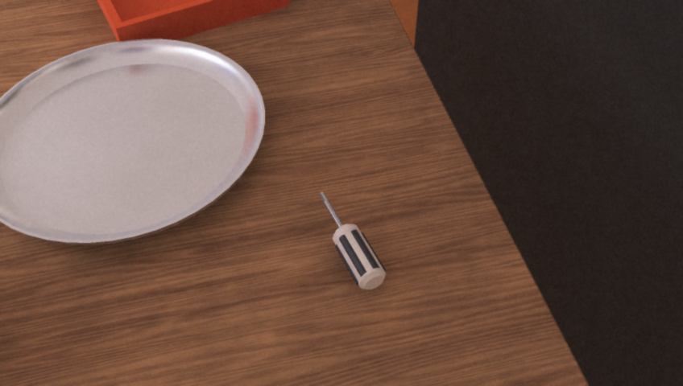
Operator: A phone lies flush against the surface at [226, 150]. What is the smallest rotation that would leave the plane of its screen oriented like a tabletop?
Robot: roughly 0°
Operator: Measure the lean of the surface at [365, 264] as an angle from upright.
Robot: roughly 83°
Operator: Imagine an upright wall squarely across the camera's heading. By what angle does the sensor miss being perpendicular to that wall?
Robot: roughly 40°
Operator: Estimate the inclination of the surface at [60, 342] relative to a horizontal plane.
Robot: roughly 0°
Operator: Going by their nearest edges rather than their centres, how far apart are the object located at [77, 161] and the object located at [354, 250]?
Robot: roughly 2.5 inches
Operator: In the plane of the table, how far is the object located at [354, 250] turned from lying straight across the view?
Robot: roughly 65°
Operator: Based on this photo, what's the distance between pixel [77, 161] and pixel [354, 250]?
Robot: roughly 10.4 inches
